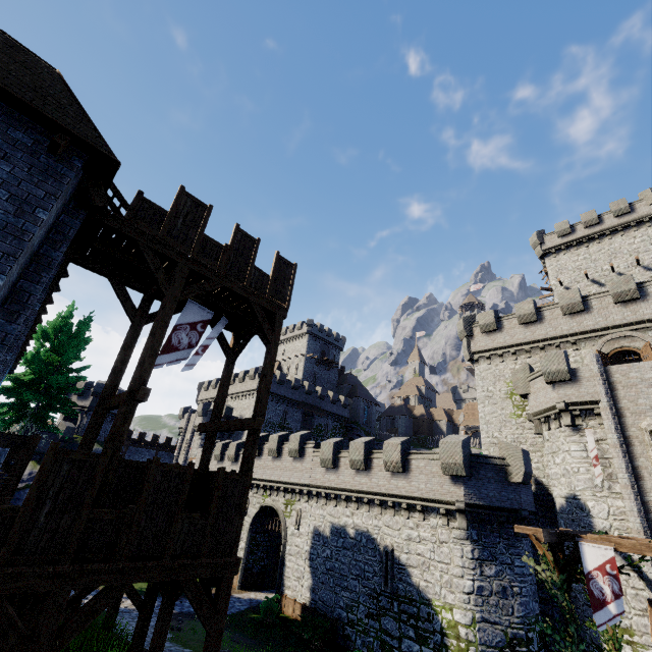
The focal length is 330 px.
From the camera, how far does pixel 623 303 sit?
22391mm

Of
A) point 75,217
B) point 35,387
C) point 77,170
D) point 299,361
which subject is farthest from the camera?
point 299,361

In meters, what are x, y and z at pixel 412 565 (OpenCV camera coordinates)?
(4.92, 13.72, 18.64)

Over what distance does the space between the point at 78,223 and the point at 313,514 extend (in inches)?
962

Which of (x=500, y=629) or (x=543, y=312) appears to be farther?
(x=543, y=312)

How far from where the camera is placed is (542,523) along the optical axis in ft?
67.6

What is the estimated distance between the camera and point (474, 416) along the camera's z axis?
64.5 meters

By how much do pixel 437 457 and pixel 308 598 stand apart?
13.8m

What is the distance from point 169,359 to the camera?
1184cm

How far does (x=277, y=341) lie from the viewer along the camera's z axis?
471 inches

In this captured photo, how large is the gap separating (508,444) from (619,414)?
239 inches

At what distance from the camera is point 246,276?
11672mm

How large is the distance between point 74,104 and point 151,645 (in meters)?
14.9

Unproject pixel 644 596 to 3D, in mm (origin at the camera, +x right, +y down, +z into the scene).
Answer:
(14656, 12452, 15008)

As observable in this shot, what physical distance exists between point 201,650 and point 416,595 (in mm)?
11191

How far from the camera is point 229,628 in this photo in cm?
1972

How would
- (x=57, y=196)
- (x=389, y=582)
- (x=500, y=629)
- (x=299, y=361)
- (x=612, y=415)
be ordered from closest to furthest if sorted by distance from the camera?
(x=57, y=196) < (x=500, y=629) < (x=612, y=415) < (x=389, y=582) < (x=299, y=361)

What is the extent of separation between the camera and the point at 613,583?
920cm

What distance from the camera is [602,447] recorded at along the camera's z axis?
709 inches

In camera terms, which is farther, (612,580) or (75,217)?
(612,580)

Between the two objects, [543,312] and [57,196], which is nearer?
[57,196]

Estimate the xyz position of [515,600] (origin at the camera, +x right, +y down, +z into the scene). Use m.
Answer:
(9.45, 13.66, 16.22)

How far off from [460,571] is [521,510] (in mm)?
4480
